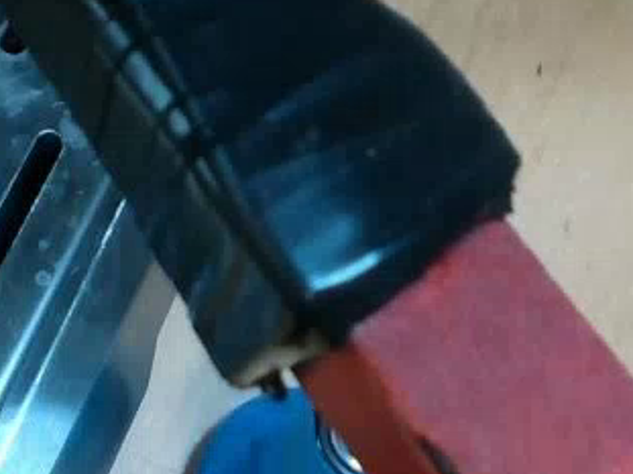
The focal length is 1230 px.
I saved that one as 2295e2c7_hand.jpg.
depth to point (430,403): 4 inches
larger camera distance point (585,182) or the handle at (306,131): point (585,182)
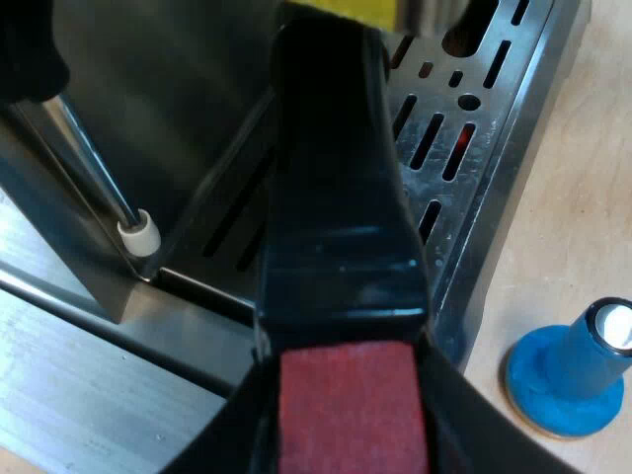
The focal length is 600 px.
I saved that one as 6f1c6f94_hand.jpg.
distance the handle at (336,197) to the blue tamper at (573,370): 7 inches
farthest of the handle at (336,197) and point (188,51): point (188,51)
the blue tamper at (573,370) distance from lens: 9 inches
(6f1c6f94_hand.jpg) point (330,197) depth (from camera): 4 inches
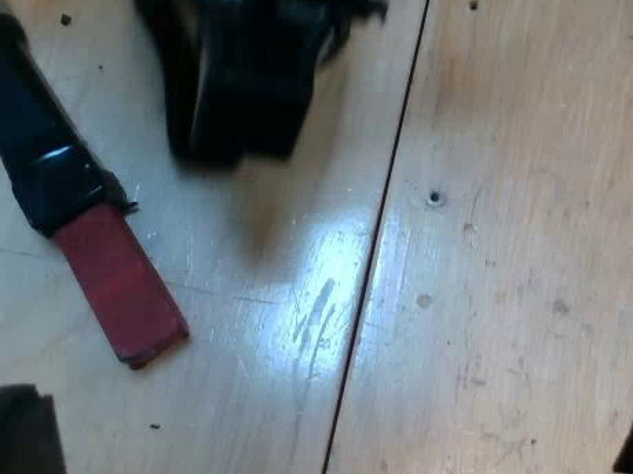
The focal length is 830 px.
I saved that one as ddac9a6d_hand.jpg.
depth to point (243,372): 11 inches
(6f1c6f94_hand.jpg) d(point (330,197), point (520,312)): 9 inches
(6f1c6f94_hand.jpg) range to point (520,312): 12 inches
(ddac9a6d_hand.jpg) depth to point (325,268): 11 inches
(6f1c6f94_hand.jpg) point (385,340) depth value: 3 inches
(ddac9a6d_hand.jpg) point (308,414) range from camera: 11 inches
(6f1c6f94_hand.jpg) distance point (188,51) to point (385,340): 7 inches
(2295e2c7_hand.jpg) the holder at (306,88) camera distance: 4 inches
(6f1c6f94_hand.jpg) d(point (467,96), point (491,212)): 3 inches
